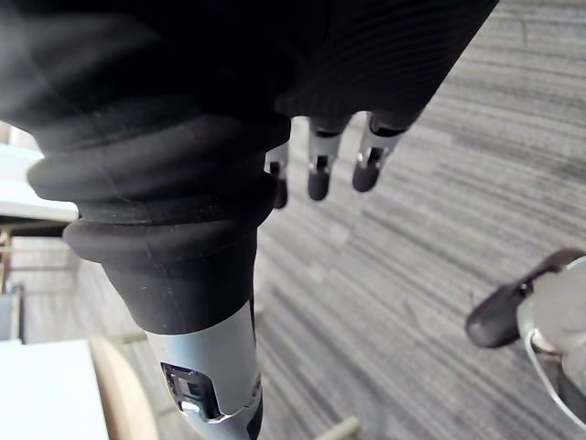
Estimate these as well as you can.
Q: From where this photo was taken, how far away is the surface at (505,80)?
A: approximately 45.7 cm
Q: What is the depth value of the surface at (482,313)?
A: approximately 45.9 cm
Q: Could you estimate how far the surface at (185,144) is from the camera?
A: approximately 4.2 cm
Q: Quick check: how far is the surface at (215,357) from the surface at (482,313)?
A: approximately 52.9 cm
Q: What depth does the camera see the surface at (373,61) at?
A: approximately 6.1 cm
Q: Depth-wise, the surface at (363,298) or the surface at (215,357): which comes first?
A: the surface at (215,357)
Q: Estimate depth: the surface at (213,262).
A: approximately 5.5 cm
